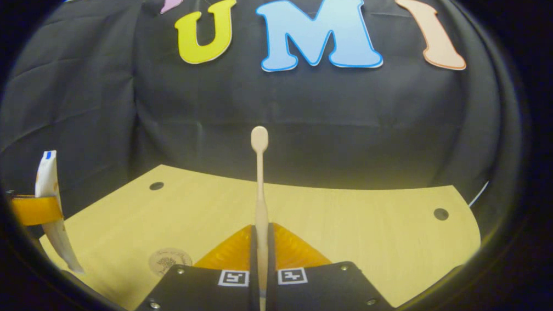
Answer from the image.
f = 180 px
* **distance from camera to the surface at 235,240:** 11.3 centimeters
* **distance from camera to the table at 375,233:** 29.4 centimeters
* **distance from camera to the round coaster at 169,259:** 22.9 centimeters
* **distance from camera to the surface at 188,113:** 62.2 centimeters
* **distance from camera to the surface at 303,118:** 48.7 centimeters
